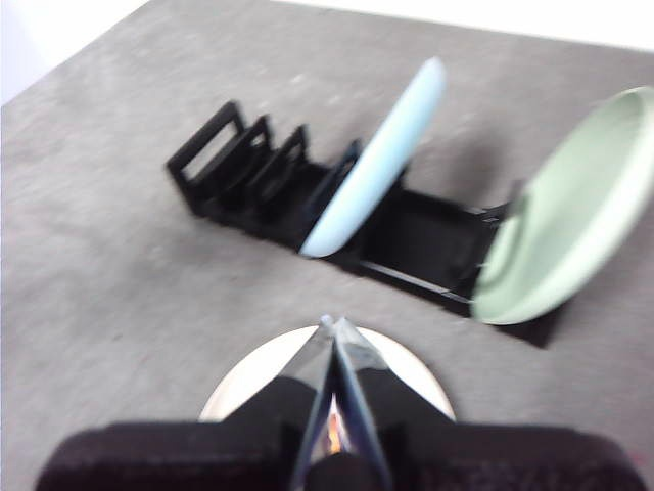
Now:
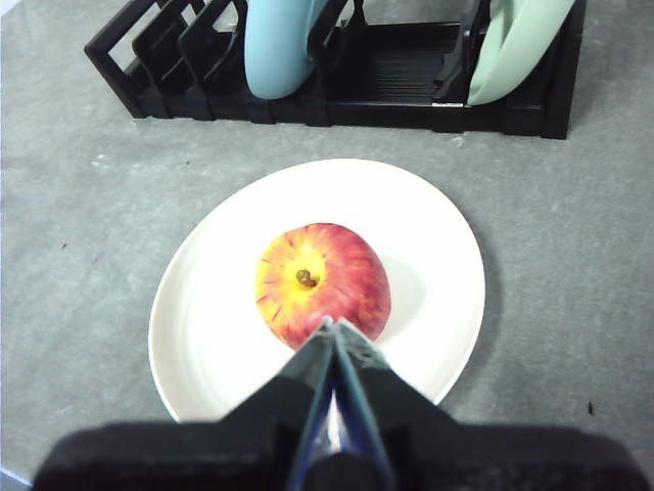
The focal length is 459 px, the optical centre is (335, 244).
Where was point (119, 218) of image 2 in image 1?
[168, 321]
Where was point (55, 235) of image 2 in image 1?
[110, 324]
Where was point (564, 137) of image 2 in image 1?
[544, 347]
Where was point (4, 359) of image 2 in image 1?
[58, 438]
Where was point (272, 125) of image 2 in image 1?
[309, 260]
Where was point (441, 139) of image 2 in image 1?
[448, 319]
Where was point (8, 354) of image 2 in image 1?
[62, 434]
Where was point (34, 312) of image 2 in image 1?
[87, 398]
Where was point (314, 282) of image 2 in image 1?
hidden
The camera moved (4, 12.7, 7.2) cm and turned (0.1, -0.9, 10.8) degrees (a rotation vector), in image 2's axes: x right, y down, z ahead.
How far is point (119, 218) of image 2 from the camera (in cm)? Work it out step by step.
In image 1: (168, 321)
Lens distortion: small
Without the rotation = (168, 321) rotated by (-0.1, 0.9, -10.8) degrees = (193, 351)
Parallax in y = 351 - 218 = 133 px
Pixels from centre = 351 - 244 = 107 px
Depth = (focal length * move down - pixels from centre * move ahead) / parallax = (459 * 12.7 - 107 * 7.2) / 133 = (5829.3 - 770.4) / 133 = 5058.9 / 133 = 38.0 cm
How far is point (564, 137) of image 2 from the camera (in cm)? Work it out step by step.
In image 1: (544, 347)
Lens distortion: small
Without the rotation = (544, 347) rotated by (-0.1, 0.9, -10.8) degrees = (569, 307)
Parallax in y = 307 - 137 = 170 px
Pixels from centre = 307 - 244 = 63 px
Depth = (focal length * move down - pixels from centre * move ahead) / parallax = (459 * 12.7 - 63 * 7.2) / 170 = (5829.3 - 453.6) / 170 = 5375.7 / 170 = 31.6 cm
